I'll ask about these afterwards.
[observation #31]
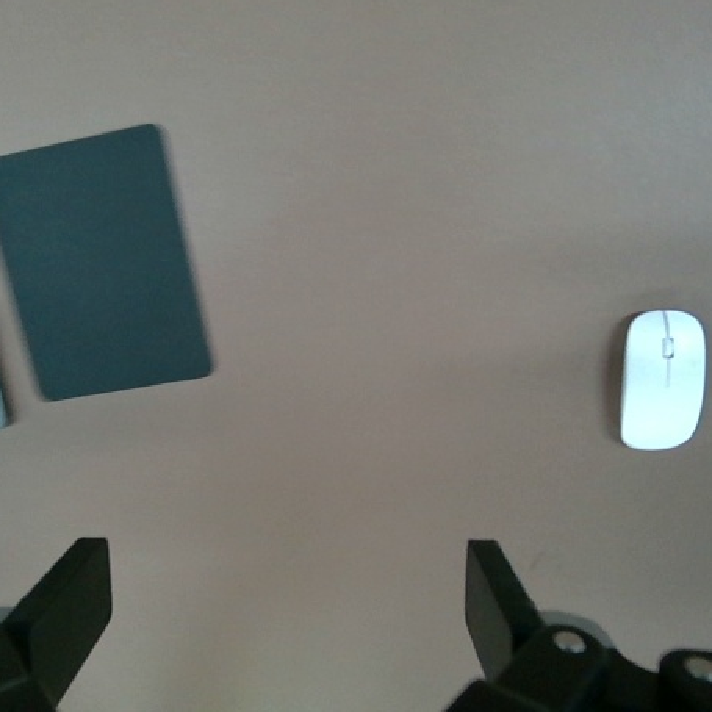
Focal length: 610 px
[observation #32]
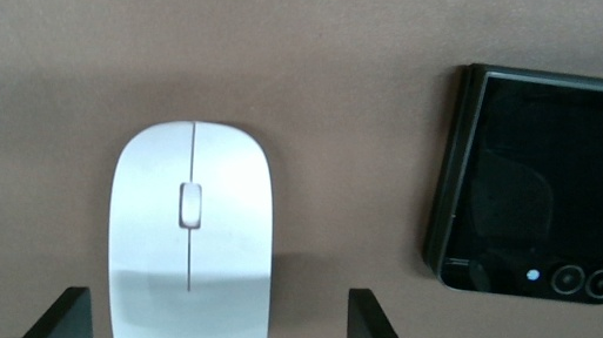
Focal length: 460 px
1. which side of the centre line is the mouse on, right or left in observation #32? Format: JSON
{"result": "left"}
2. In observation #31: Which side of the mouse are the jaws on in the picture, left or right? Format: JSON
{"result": "left"}
